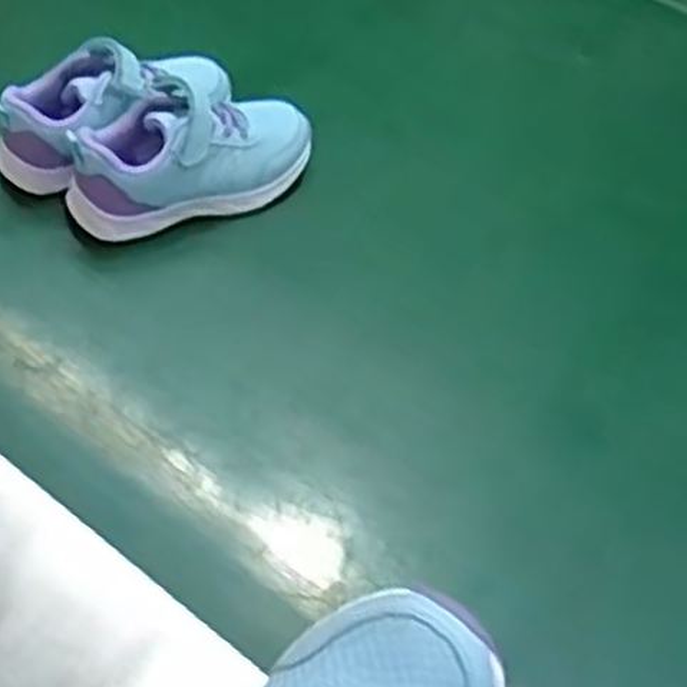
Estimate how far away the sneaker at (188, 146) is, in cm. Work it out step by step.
Opposite edges: (64, 195), (313, 135)
Physical span across the view: about 17.3 cm
Span in pixels = sqrt((313 - 64)^2 + (195 - 135)^2) = 256 px
Focal length: about 1000 px
Distance from the camera = focal length * physical span / span in pixels = 1000 * 17.3 / 256 = 67.6 cm
